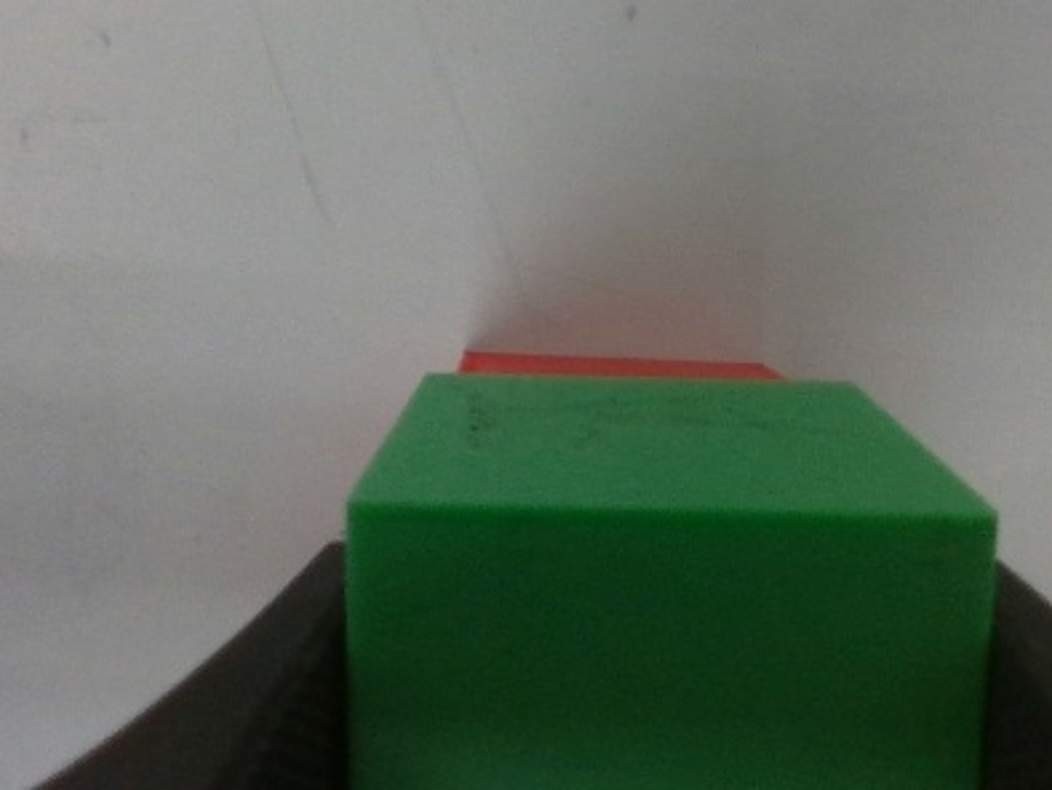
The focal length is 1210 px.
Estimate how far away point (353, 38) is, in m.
0.19
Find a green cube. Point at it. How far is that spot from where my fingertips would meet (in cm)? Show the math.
Where the fingertips would meet: at (644, 650), depth ≈ 11.9 cm
Green cube: at (663, 585), depth ≈ 9.6 cm
Forward = object depth − fingertip depth = 9.6 − 11.9 = -2.3 cm
Right of the fingertips ≈ 0.0 cm
Down from the fingertips ≈ -1.1 cm
Straight-line distance = √(forward² + right² + down²) = √((-2.3)² + 0.0² + (-1.1)²) = 2.5 cm
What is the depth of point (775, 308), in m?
0.20
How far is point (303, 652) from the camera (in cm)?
9.4
